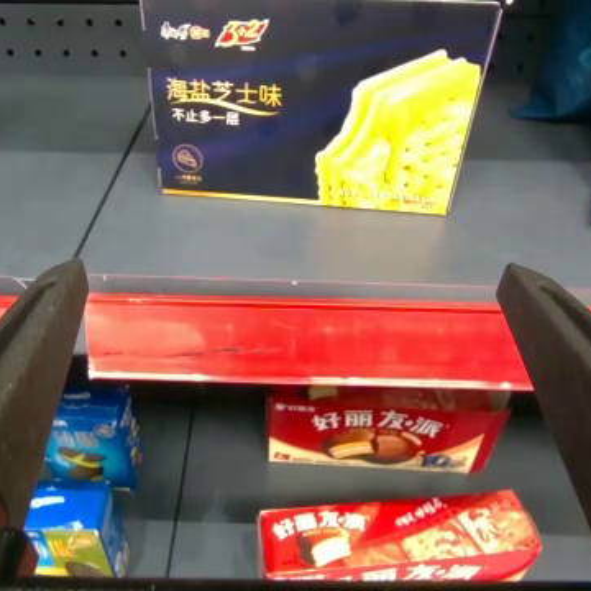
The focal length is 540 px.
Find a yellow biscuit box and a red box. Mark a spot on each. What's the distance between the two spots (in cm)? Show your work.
Yellow biscuit box: pixel (317, 91), depth ≈ 30.0 cm
Red box: pixel (452, 539), depth ≈ 47.1 cm
Offset in the image plane ≈ 35.8 cm
Depth offset = 47.1 - 30.0 = 17.1 cm
Straight-line distance = √(offset in the image plane² + depth offset²) = √(35.8² + 17.1²) = 39.7 cm
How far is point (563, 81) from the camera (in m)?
0.48
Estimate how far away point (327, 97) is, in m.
0.30
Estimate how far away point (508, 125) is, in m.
0.44
